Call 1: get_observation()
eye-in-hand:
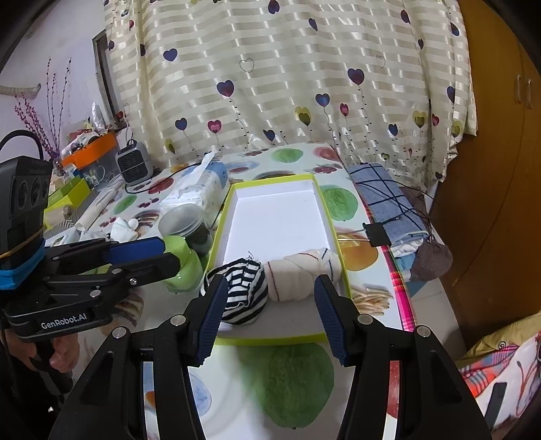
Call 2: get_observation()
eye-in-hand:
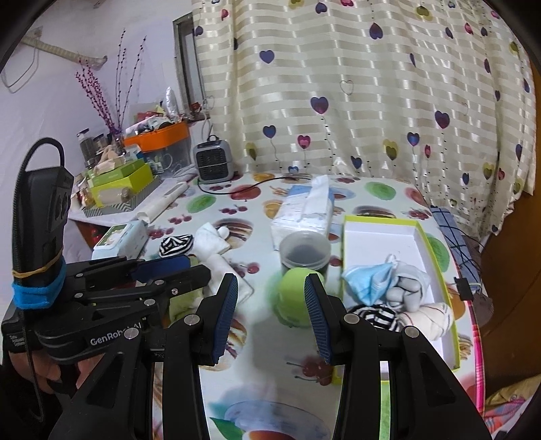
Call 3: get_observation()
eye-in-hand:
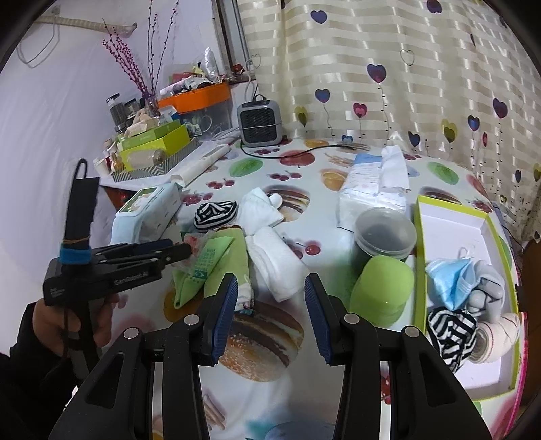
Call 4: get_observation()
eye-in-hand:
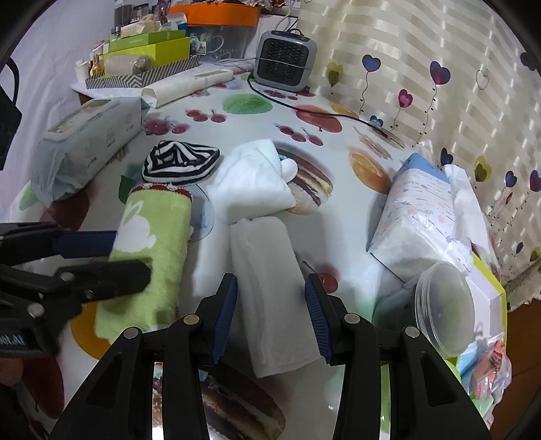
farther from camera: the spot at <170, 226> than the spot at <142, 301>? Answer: yep
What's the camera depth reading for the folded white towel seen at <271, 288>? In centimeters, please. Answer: around 11.9 cm
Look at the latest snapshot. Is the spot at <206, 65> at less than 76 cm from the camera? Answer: yep
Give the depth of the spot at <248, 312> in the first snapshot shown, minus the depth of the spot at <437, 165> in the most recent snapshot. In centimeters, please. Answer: -22.1 cm
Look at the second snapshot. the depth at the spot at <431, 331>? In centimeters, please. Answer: around 15.2 cm
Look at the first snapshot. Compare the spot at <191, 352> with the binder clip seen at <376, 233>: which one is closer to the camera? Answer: the spot at <191, 352>
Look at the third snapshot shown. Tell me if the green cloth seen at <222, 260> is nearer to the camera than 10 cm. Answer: nope
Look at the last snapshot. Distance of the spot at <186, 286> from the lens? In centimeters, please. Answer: around 13.2 cm
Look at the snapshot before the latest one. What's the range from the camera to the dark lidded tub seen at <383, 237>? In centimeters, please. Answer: around 18.3 cm
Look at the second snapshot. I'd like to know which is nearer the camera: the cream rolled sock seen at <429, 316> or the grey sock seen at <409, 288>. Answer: the cream rolled sock
